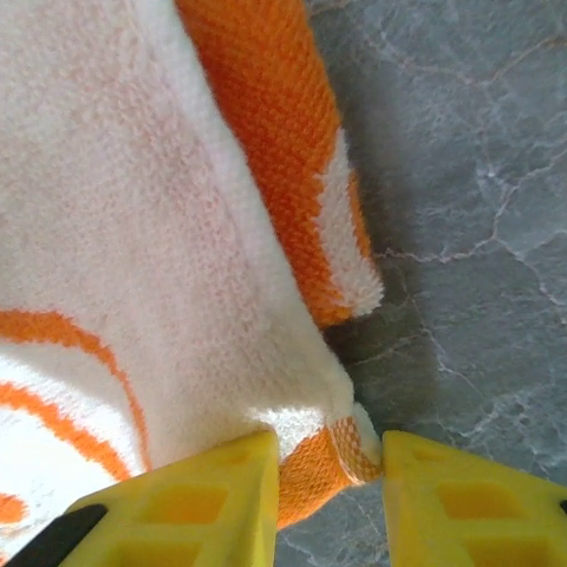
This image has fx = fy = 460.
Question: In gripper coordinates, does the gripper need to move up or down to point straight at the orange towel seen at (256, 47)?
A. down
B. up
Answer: B

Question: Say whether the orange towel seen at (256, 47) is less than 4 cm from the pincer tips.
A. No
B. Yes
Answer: A

